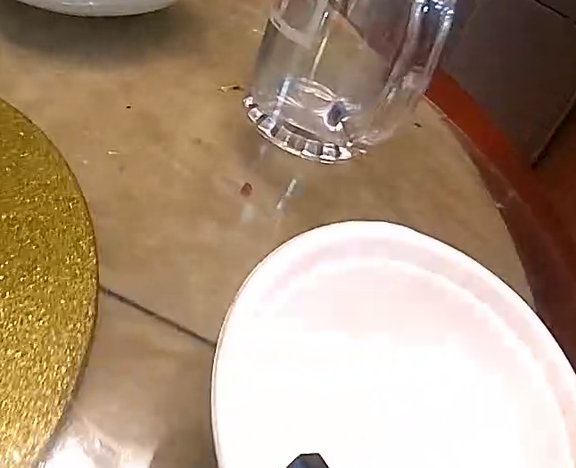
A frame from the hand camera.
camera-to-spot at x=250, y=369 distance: 149 millimetres
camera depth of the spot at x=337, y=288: 194 millimetres
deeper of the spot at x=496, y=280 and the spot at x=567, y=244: the spot at x=567, y=244
